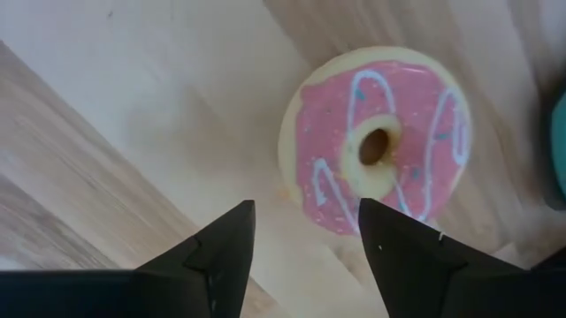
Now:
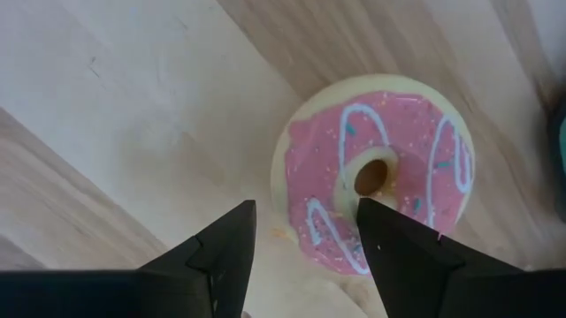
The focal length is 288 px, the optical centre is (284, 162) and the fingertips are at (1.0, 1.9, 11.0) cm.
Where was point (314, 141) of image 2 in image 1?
[325, 104]
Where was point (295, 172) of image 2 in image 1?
[305, 132]
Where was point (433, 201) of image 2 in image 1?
[431, 170]
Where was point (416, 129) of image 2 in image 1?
[421, 99]
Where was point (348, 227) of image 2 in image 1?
[350, 188]
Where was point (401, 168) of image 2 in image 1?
[404, 137]
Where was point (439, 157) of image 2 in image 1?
[439, 128]
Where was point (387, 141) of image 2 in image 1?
[393, 109]
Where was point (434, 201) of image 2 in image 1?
[432, 170]
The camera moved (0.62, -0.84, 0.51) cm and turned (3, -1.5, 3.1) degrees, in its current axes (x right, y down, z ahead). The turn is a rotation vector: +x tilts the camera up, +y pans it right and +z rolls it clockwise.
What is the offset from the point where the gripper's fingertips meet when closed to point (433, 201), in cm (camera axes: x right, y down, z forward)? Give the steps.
Match in image 1: (431, 170)
Lens distortion: small
Corrected for the turn = (431, 170) rotated by (-3, 1.5, -3.1) degrees = (442, 177)
Disparity in y = 177 − 201 = -24 px
Pixels from centre = 177 − 162 = 15 px
Depth = (focal length × move down − pixels from centre × move ahead) ÷ disparity = (288 × (-0.84) − 15 × 0.51) ÷ (-24) = (-241.92 − 7.65) ÷ (-24) = -249.57 ÷ (-24) = 10.4 cm
Right of the camera = (x − centre x) × depth ÷ focal length = (433 − 284) × 10.4 ÷ 288 = 5.4 cm
Down from the camera = (y − centre y) × depth ÷ focal length = (201 − 162) × 10.4 ÷ 288 = 1.4 cm
From the fingertips = (right, down, depth) − fingertips = (5.4, 1.4, 10.4) − (1.0, 1.9, 11.0) = (4.4, -0.5, -0.6) cm
Is that point where the fingertips would close? maybe
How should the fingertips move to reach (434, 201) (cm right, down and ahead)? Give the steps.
Match in image 1: (432, 170)
Lens distortion: small
Corrected for the turn = (432, 170) rotated by (-3, 1.5, -3.1) degrees = (443, 177)
Disparity in y = 177 − 201 = -24 px
Pixels from centre = 177 − 162 = 15 px
Depth = (focal length × move down − pixels from centre × move ahead) ÷ disparity = (288 × (-0.84) − 15 × 0.51) ÷ (-24) = (-241.92 − 7.65) ÷ (-24) = -249.57 ÷ (-24) = 10.4 cm
Right of the camera = (x − centre x) × depth ÷ focal length = (434 − 284) × 10.4 ÷ 288 = 5.4 cm
Down from the camera = (y − centre y) × depth ÷ focal length = (201 − 162) × 10.4 ÷ 288 = 1.4 cm
From the fingertips = (right, down, depth) − fingertips = (5.4, 1.4, 10.4) − (1.0, 1.9, 11.0) = (4.4, -0.5, -0.6) cm
Is that point where the fingertips would close? maybe
